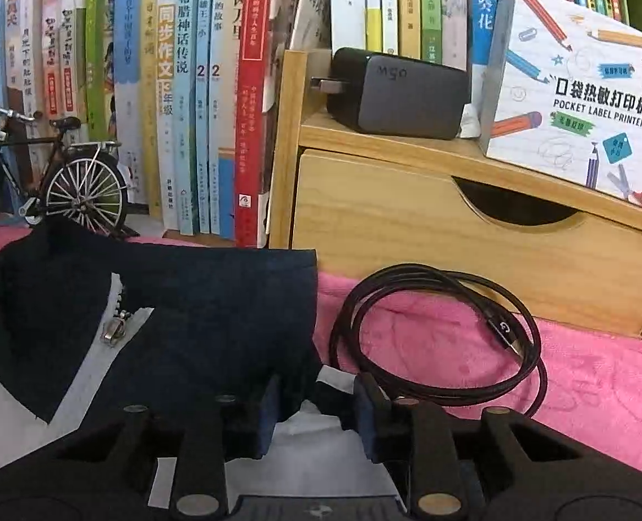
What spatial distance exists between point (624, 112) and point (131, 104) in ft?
0.936

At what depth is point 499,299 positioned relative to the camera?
207 mm

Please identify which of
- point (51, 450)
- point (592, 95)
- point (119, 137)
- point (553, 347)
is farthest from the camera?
point (119, 137)

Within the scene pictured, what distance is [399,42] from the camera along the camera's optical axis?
22.0cm

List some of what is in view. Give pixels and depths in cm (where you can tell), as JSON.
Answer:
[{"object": "wooden drawer box", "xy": [421, 227], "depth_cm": 19.9}, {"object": "pink towel", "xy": [613, 393], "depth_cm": 17.0}, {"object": "small toy bicycle", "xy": [59, 177], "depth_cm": 24.2}, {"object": "black cable", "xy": [442, 332]}]

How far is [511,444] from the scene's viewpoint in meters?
0.069

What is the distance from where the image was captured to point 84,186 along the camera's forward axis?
249mm

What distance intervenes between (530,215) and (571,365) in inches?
3.21

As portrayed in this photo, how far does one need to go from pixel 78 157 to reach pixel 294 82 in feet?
0.530

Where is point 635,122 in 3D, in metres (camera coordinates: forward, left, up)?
(0.161, -0.162, 0.075)

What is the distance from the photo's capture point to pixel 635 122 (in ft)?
0.527

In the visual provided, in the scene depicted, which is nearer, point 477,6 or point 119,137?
point 477,6

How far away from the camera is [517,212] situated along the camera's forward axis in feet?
0.621

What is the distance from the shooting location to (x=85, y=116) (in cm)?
24.2

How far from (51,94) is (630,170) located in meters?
0.361

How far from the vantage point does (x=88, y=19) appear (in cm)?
21.1

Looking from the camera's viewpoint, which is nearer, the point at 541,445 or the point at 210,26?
the point at 541,445

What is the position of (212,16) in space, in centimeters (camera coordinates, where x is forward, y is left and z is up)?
(20.1, 6.1, 13.9)
